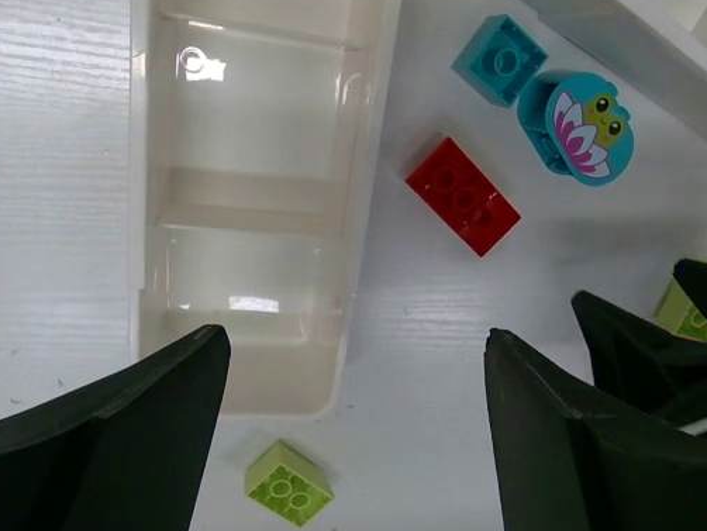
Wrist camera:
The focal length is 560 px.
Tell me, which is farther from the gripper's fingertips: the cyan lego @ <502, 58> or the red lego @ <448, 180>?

the cyan lego

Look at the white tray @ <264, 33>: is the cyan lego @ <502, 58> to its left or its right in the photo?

right

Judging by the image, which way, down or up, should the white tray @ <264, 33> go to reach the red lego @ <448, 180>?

down

